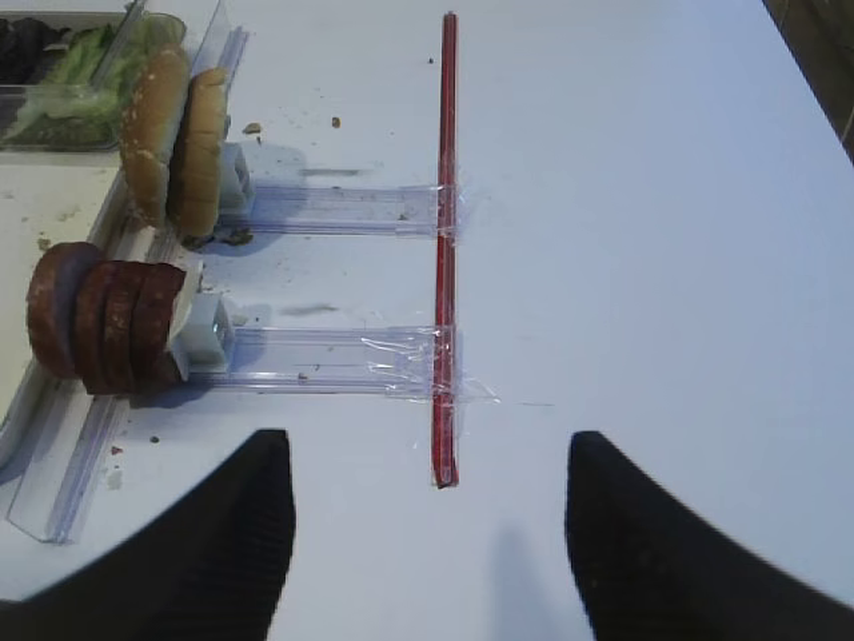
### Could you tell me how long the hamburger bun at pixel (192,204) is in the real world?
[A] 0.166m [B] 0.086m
[B]

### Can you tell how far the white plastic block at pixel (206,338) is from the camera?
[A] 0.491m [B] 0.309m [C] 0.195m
[B]

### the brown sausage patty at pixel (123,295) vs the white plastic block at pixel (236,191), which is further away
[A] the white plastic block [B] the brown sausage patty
[A]

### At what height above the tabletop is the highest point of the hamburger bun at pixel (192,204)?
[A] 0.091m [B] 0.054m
[A]

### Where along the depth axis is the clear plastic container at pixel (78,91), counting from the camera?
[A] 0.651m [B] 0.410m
[B]

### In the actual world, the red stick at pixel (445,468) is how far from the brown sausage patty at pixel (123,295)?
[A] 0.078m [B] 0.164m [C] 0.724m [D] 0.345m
[B]

